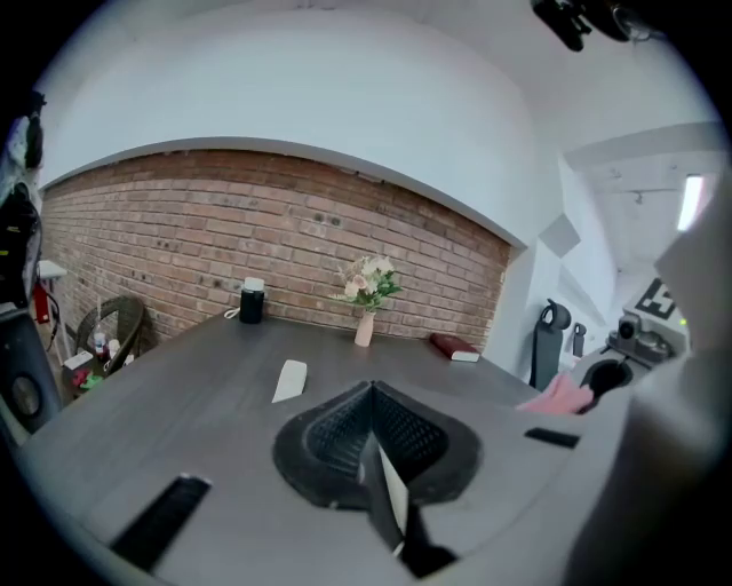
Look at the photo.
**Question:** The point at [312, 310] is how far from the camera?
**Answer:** 71.9 cm

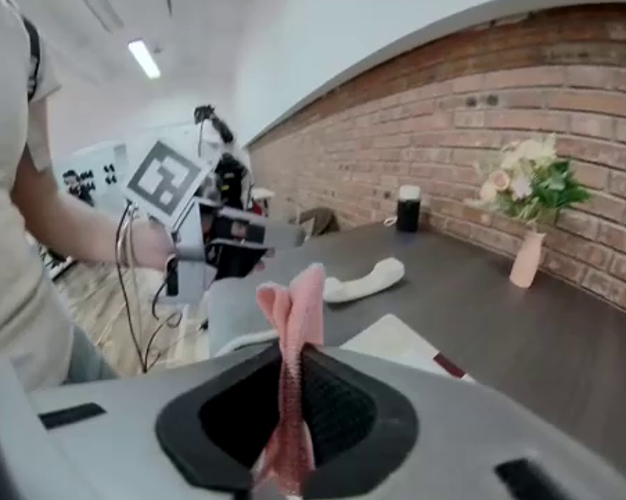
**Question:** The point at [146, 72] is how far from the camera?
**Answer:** 224.5 cm

